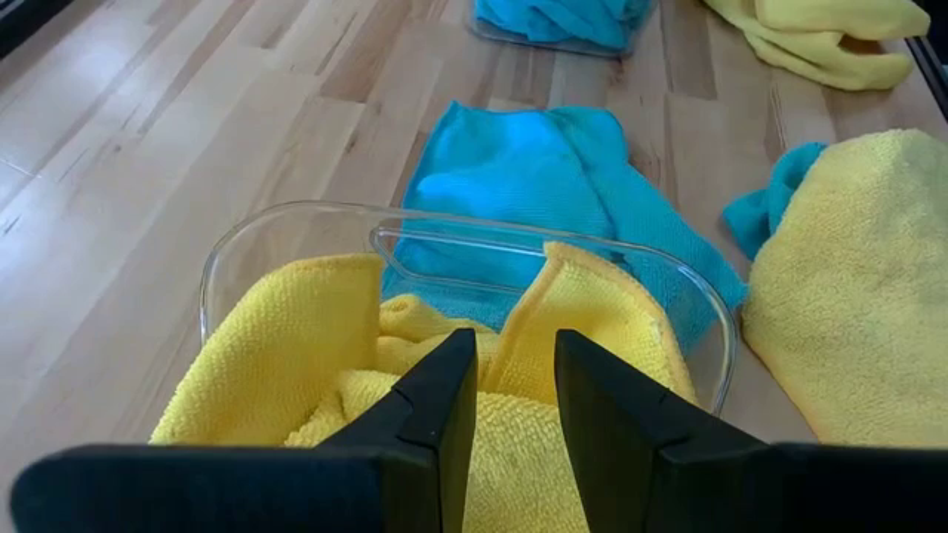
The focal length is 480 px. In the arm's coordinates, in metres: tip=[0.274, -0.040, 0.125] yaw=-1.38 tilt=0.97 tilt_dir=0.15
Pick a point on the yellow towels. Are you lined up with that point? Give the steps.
Yellow towels: at (296, 356)
Going straight down, the gripper lands at: (506, 407)
Gap right in the image ≈ -0.067 m
Gap up in the image ≈ 0.020 m
Image right, in the arm's axes = (cos(yaw), sin(yaw)) = (cos(-1.38), sin(-1.38)) = (0.190, -0.982)
Image up, in the arm's axes = (-sin(yaw), cos(yaw)) = (0.982, 0.190)
Move = gap right × image right + gap up × image up = -0.067 × (0.190, -0.982) + 0.020 × (0.982, 0.190) = (0.007, 0.070) m
New position = tip + move = (0.274, -0.040) + (0.007, 0.070) = (0.281, 0.030) m
Length of the move = √(0.007² + 0.070²) = 0.070 m
Lined up (within 0.02 m)? 0.070 ≥ 0.02, so no
